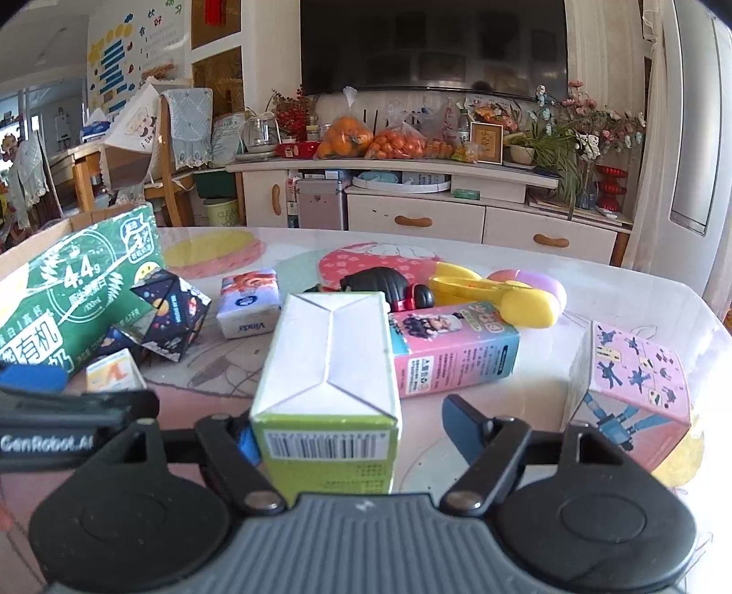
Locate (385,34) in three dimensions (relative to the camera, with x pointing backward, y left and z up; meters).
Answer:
(-1.056, -0.088, 1.206)

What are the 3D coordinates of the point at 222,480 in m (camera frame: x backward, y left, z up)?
(-0.061, 0.030, -0.033)

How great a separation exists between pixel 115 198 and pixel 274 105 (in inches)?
37.81

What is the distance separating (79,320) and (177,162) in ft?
5.01

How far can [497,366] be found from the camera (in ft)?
0.62

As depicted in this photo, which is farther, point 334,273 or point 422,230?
point 422,230

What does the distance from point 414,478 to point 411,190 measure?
3.820 ft

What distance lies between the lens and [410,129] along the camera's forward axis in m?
1.18

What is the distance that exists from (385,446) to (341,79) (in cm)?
158.0

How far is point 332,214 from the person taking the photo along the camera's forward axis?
1275 mm

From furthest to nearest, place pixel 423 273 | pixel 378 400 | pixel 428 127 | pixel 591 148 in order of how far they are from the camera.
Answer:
pixel 428 127 → pixel 591 148 → pixel 423 273 → pixel 378 400

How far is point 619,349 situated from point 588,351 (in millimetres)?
20

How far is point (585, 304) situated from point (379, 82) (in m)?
1.37

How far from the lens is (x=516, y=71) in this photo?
0.99 m

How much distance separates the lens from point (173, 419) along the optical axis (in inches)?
6.84

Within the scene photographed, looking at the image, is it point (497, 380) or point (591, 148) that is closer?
point (497, 380)

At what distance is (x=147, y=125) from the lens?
1.13 metres

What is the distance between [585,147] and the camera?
0.97 metres

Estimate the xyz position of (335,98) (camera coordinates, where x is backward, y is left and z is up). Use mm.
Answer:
(-1329, 136, 1030)

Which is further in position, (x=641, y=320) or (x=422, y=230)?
(x=422, y=230)

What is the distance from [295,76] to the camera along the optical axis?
134.1 centimetres

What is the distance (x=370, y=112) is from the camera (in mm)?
1295

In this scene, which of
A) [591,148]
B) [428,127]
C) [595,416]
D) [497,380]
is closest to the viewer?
[595,416]
